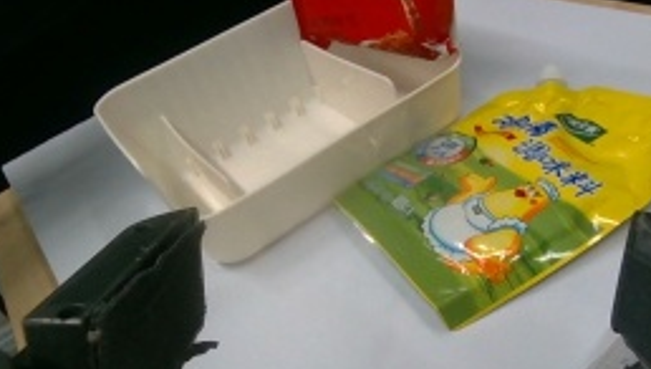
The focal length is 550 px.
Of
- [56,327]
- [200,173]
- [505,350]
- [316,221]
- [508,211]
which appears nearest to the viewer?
[56,327]

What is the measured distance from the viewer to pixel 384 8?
0.382 m

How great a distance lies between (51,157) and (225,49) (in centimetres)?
23.8

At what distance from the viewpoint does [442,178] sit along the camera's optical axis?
0.334 meters

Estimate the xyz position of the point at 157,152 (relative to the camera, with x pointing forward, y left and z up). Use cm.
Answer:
(42.5, 12.6, 2.3)

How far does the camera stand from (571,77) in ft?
1.366

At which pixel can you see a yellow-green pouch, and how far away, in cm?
[526, 190], 30.7 cm

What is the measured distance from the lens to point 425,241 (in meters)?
0.302

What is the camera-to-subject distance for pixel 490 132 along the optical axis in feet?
1.178

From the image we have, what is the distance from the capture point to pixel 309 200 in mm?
355

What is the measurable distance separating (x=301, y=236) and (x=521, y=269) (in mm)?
145

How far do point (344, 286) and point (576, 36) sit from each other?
309mm

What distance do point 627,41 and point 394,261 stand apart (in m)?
0.289

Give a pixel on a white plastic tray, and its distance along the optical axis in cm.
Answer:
(152, 104), 41.4 cm

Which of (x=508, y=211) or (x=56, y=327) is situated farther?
(x=508, y=211)

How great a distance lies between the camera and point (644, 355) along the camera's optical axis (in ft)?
0.273

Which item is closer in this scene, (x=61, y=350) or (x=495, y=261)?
(x=61, y=350)

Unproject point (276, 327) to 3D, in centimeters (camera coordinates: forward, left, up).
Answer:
(31.0, 2.8, -8.1)

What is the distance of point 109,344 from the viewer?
0.209 ft
